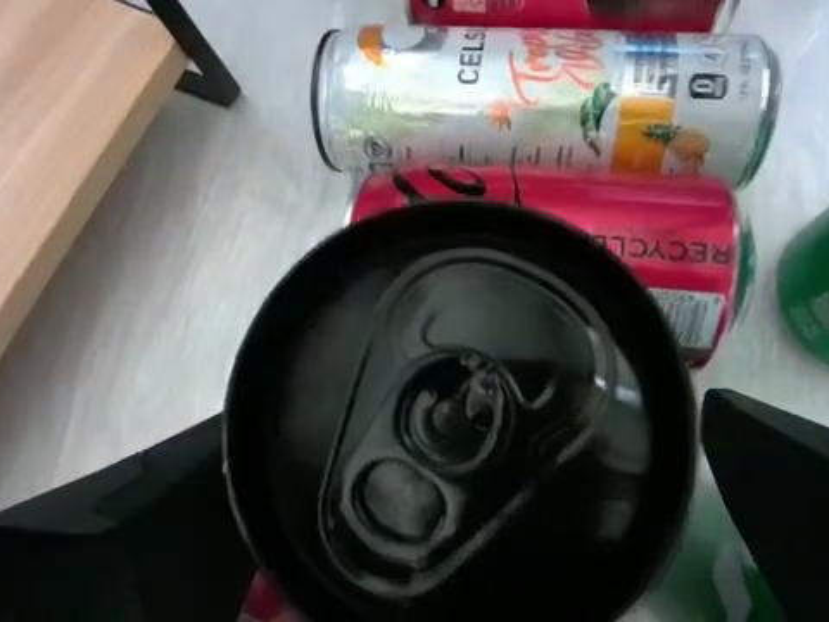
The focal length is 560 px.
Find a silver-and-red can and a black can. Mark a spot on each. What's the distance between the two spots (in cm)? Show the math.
Silver-and-red can: pixel (667, 225), depth ~ 17.1 cm
Black can: pixel (460, 413), depth ~ 7.4 cm
Gap across the image ~ 7.9 cm
Depth gap = 17.1 - 7.4 = 9.7 cm
Straight-line distance = sqrt(gap across the image**2 + depth gap**2) = sqrt(7.9**2 + 9.7**2) = 12.5 cm
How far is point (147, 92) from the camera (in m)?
0.222
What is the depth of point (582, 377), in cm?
7.5
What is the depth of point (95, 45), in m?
0.228
